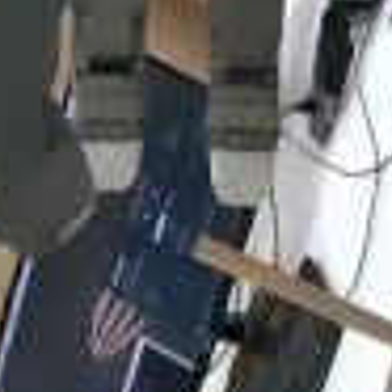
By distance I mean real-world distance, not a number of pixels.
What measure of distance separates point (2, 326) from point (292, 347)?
472 millimetres

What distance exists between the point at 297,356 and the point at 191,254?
0.221m

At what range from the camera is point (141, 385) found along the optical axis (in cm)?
92.1

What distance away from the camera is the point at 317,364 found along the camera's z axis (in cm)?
66.8

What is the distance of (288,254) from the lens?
0.924m

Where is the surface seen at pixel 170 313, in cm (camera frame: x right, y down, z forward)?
(-3.8, 13.4, 90.3)

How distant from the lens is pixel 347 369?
0.622 m

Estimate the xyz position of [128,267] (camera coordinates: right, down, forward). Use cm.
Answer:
(-10.3, 8.1, 90.5)

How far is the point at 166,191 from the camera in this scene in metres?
0.886

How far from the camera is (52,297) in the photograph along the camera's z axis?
925 millimetres

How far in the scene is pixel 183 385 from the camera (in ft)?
2.992

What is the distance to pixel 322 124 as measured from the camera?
90.9 centimetres

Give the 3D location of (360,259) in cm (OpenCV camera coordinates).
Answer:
(18.4, 5.3, 65.0)

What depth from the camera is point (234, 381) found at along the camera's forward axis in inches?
38.64

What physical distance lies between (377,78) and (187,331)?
1.313 feet

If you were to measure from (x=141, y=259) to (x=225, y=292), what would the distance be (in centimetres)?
13.4
